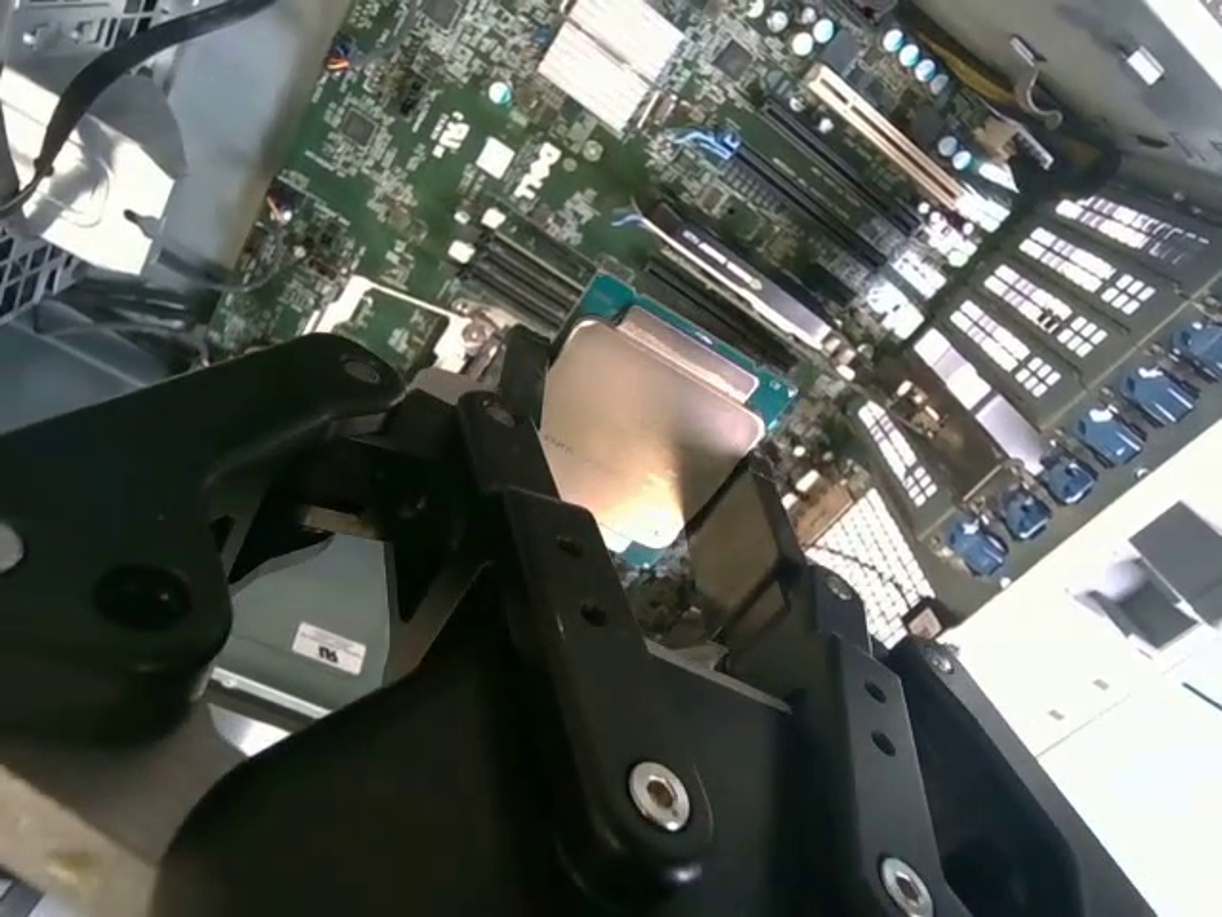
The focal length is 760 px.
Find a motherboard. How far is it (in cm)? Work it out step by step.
Position in the image: (493, 153)
Opposite edges: (282, 172), (953, 198)
Size in pixels = sqrt((953 - 282)^2 + (198 - 172)^2) = 672 px
True size ≈ 29.2 cm
Depth = focal length * true size / size in pixels = 760 * 29.2 / 672 = 33.0 cm
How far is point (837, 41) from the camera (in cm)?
30.2
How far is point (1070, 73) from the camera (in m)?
0.248
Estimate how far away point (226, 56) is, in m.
0.315
